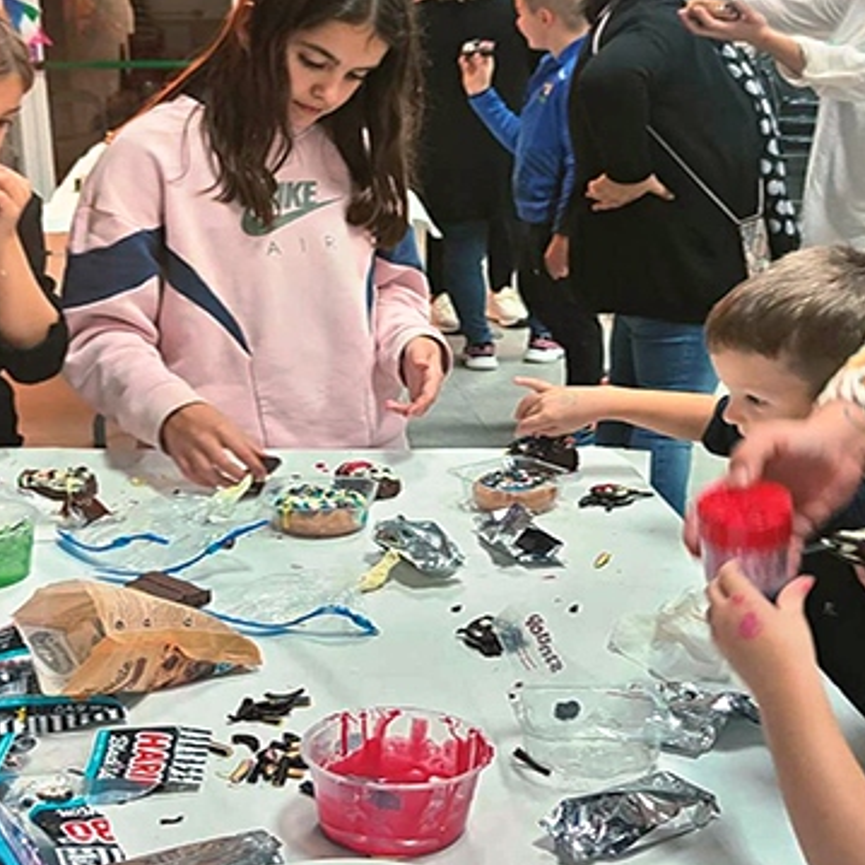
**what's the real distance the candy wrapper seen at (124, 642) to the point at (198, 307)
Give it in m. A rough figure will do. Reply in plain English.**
Looks like 0.7 m.

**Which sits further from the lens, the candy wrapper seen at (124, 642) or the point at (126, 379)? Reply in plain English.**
Probably the point at (126, 379).

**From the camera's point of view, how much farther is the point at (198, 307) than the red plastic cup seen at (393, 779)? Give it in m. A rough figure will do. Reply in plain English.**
0.8 m.

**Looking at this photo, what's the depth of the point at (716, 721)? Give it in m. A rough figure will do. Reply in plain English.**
I'd say 1.2 m.

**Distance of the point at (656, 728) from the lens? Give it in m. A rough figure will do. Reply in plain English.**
It's 1.2 m away.

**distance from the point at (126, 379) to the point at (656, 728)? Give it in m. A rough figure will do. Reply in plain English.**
The distance is about 0.8 m.

